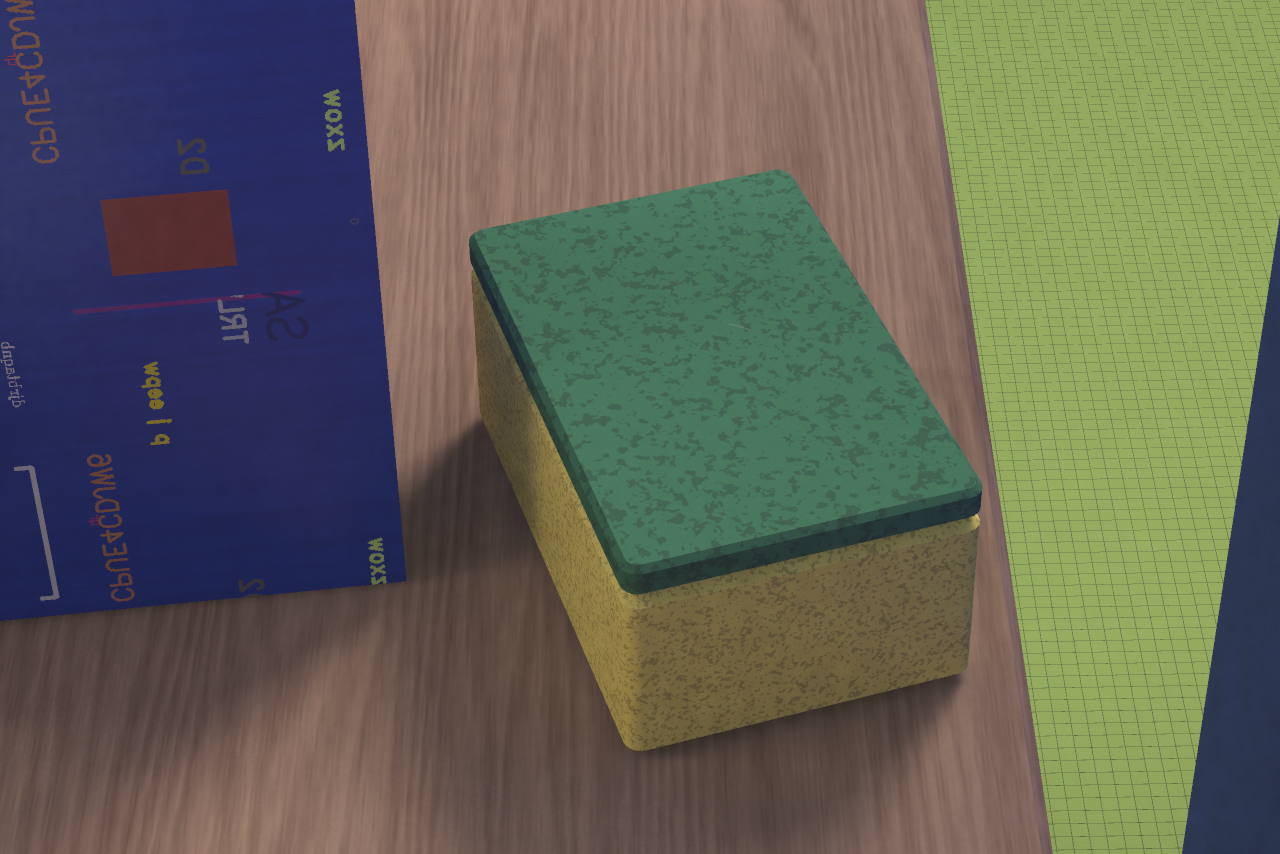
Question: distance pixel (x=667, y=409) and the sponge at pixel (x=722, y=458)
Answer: ~1.4 centimeters

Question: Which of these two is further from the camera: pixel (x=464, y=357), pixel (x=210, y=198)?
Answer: pixel (x=464, y=357)

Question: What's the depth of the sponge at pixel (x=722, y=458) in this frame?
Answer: ~45.8 centimeters

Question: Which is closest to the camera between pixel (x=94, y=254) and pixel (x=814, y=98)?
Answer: pixel (x=94, y=254)

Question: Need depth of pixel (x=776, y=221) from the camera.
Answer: ~50.3 centimeters

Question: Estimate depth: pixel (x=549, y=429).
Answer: ~47.0 centimeters

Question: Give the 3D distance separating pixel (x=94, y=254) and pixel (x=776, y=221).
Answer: ~11.9 centimeters

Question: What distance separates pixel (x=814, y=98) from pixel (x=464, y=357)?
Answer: ~10.4 centimeters

